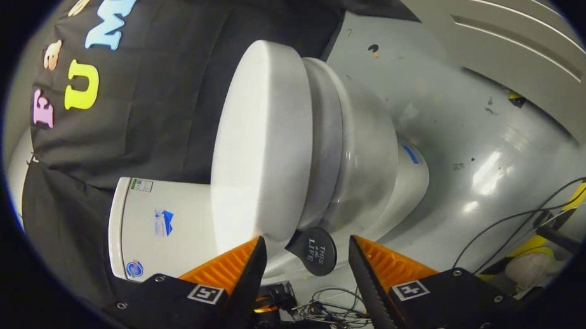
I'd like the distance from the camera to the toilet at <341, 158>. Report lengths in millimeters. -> The depth is 169 millimeters.
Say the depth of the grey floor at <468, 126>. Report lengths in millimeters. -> 358 millimeters from the camera.
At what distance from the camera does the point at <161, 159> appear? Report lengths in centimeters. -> The point at <161, 159> sits about 100.1 centimeters away.
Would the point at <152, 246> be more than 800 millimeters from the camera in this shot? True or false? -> false
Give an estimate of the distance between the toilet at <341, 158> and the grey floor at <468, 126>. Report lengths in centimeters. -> 43.1 centimeters
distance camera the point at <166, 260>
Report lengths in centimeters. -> About 36.2 centimeters from the camera.
